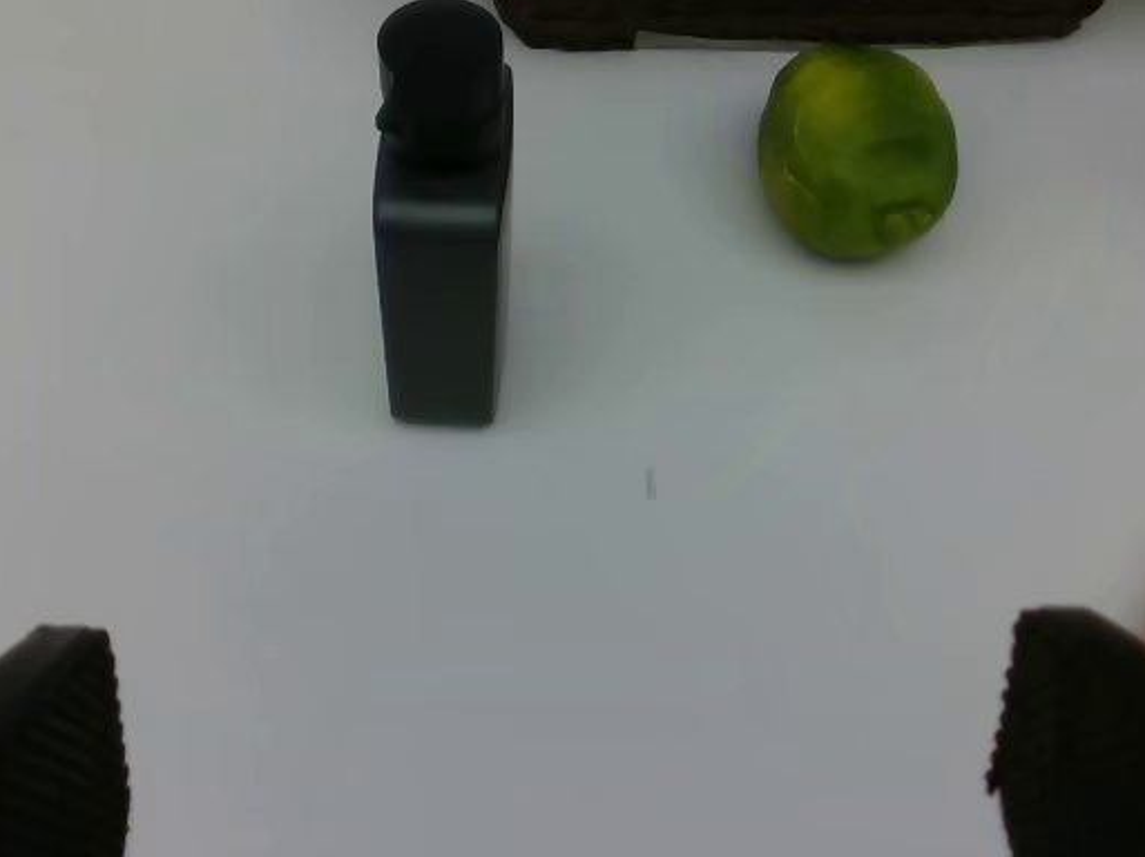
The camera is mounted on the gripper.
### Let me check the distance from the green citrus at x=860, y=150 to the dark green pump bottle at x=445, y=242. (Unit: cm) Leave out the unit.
16.5

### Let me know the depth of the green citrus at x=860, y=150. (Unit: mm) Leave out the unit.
445

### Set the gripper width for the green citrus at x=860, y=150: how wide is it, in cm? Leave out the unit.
6.5

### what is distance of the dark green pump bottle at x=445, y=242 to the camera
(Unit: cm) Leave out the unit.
35.1

